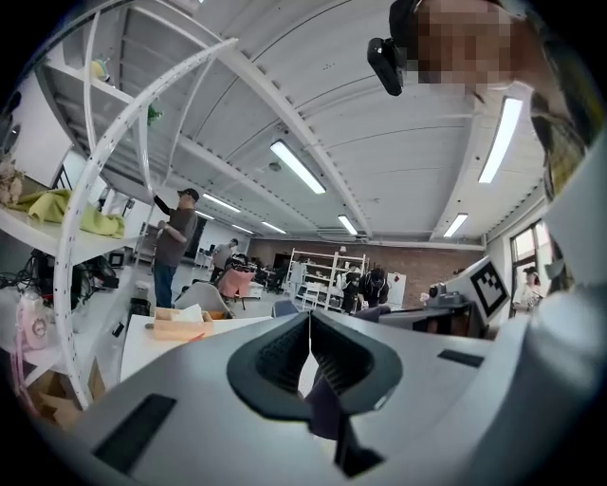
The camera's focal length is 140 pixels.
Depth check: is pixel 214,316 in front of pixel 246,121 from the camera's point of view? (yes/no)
yes

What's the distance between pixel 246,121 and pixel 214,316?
2.47 m

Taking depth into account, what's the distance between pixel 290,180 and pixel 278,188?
0.52 m

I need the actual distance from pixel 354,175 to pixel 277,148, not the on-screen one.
1.42 m

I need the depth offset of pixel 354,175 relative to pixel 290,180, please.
-0.60 m

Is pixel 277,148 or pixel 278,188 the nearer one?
pixel 277,148

